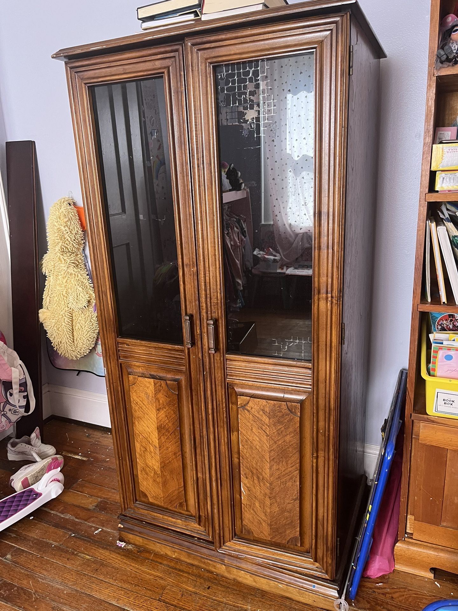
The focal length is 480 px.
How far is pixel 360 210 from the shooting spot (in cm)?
159

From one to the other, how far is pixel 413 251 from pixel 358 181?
1.81 ft

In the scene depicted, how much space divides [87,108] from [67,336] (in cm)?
138

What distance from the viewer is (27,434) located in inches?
106

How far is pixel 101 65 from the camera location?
4.86ft

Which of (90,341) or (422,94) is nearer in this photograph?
(422,94)

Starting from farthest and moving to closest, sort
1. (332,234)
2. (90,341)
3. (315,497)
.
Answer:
(90,341) > (315,497) > (332,234)

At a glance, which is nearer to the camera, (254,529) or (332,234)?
(332,234)

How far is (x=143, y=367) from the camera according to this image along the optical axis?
175cm

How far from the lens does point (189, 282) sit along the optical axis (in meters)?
1.56

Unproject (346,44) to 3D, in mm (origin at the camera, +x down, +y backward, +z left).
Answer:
(-653, -1200, -295)

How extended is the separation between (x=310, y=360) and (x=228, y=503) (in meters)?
0.64

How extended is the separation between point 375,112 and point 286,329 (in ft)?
2.87

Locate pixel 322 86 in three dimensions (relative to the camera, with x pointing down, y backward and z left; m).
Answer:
(-0.57, -1.24, -0.24)

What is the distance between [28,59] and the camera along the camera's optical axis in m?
2.45

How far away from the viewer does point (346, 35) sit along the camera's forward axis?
3.92 feet

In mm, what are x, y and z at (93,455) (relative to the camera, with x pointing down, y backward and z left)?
(815, -2609, 735)

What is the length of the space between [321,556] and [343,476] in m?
0.27

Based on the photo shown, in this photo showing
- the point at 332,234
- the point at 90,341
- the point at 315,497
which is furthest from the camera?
the point at 90,341

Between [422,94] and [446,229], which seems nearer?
[446,229]

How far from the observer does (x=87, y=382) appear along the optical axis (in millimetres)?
2840

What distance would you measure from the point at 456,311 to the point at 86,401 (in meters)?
2.15

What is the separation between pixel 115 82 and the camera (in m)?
1.51
